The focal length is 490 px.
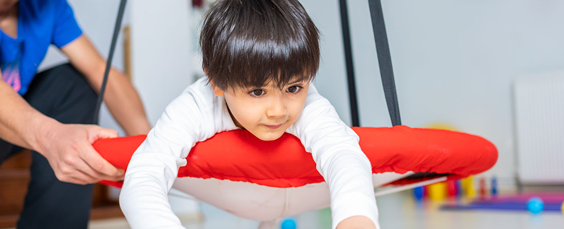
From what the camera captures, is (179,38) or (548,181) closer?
(179,38)

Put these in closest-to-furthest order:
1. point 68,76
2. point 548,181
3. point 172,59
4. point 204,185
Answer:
1. point 204,185
2. point 68,76
3. point 172,59
4. point 548,181

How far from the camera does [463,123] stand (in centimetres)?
258

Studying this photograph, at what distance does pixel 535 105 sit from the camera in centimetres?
237

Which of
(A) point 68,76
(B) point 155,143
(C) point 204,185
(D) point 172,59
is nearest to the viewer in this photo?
(B) point 155,143

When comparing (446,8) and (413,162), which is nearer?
(413,162)

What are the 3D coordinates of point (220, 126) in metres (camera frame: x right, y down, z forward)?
(-0.09, 0.02, 0.73)

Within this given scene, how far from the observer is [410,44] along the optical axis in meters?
2.67

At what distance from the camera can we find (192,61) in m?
1.99

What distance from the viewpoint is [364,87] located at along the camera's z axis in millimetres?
2743

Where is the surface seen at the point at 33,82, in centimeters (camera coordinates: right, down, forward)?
(-54, -7, 105)

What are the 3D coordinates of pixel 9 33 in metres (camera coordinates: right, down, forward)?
(-0.55, -0.16, 0.97)

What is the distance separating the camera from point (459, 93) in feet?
8.50

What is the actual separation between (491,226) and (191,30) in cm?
130

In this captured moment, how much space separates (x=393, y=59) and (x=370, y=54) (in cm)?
16

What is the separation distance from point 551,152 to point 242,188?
6.76ft

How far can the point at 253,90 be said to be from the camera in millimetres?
611

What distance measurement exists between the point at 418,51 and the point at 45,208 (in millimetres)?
2140

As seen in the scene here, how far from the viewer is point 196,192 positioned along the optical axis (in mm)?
819

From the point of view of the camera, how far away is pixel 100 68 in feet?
3.58

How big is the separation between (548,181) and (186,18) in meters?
1.85

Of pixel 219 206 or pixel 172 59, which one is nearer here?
pixel 219 206

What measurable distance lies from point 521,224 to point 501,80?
4.09 ft
